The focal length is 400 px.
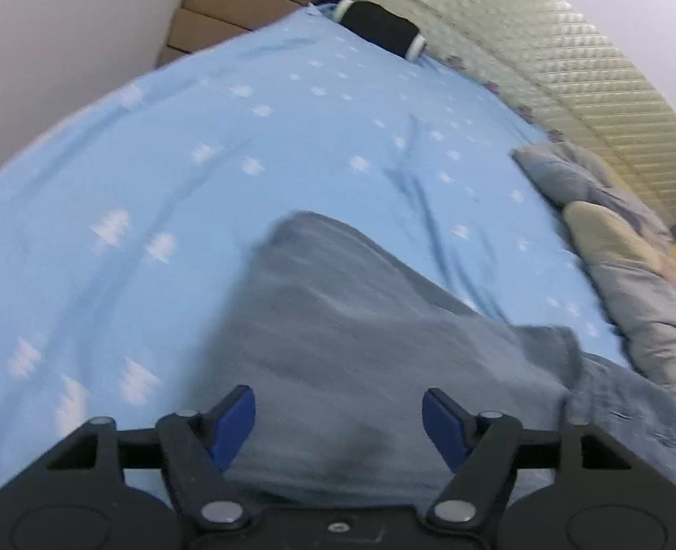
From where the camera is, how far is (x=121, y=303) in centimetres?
22.6

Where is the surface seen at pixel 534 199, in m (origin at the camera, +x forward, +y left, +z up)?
(0.704, -0.392, 0.156)

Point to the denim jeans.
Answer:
(356, 342)

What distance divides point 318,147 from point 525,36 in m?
1.141

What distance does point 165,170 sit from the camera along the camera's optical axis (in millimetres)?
315

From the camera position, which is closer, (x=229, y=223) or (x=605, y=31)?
(x=229, y=223)

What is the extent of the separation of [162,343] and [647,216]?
105.5cm

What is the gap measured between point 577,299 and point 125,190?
598 mm

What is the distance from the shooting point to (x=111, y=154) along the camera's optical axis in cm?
29.7

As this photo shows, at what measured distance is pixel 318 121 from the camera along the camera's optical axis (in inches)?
19.28

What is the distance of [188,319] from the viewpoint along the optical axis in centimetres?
24.2

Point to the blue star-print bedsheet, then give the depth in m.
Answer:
[170,162], 0.325 m

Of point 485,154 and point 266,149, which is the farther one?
point 485,154

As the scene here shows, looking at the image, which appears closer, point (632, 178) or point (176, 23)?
point (176, 23)

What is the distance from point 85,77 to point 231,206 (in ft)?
2.777

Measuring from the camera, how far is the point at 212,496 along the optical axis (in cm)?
6.0

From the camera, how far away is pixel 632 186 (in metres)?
1.260

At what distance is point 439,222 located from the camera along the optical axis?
0.455m

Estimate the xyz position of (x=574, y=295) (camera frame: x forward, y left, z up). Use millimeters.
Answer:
(523, -364, -27)
